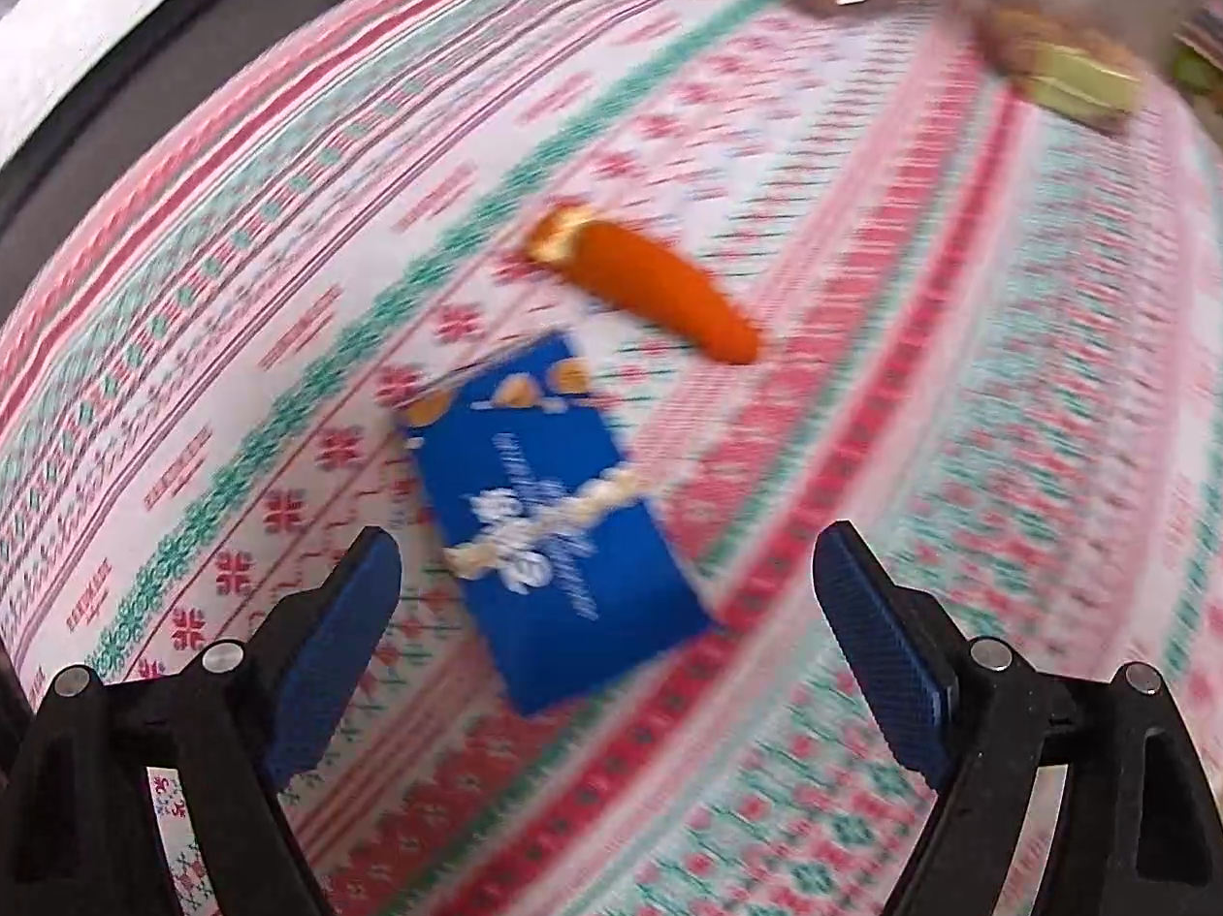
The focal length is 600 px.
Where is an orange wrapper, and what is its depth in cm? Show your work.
Position in the image: (669, 299)
Edge pixels: (634, 313), (669, 248)
Span in the image = sqrt((669 - 634)^2 + (313 - 248)^2) = 74 px
Physical span ≈ 2.3 cm
Depth = focal length * physical span / span in the image = 600 * 2.3 / 74 = 18.6 cm
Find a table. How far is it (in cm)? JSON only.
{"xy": [960, 337], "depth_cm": 18.5}
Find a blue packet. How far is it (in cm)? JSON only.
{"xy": [558, 521], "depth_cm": 15.0}
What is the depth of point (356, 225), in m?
0.220
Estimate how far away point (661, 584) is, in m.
0.144
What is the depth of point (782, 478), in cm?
16.9
